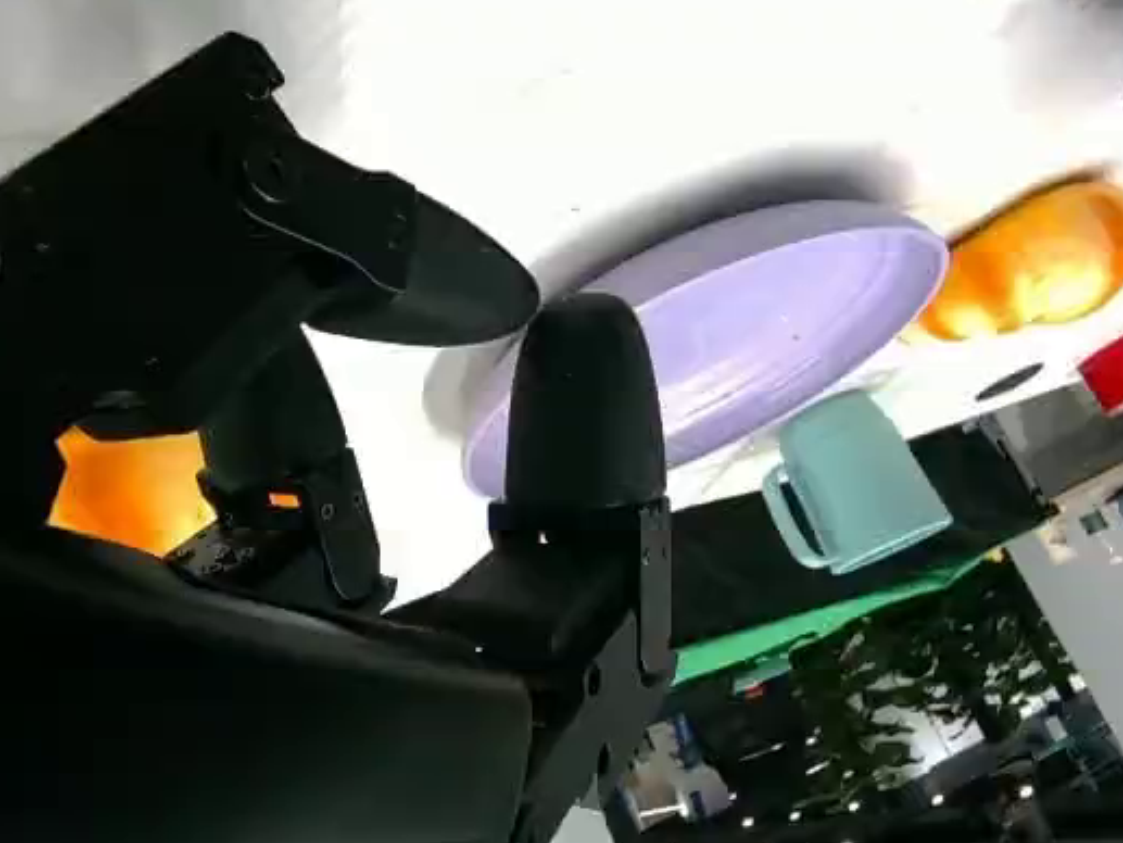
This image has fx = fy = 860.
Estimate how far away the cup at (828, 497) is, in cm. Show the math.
Physical span: about 9.4 cm
Endpoints: (778, 530), (908, 447)
Apparent span = sqrt((908 - 778)^2 + (530 - 447)^2) = 154 px
Distance = focal length * physical span / apparent span = 860 * 9.4 / 154 = 52.5 cm
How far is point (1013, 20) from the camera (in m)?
0.231
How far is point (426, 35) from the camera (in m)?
0.164
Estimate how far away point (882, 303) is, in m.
0.347
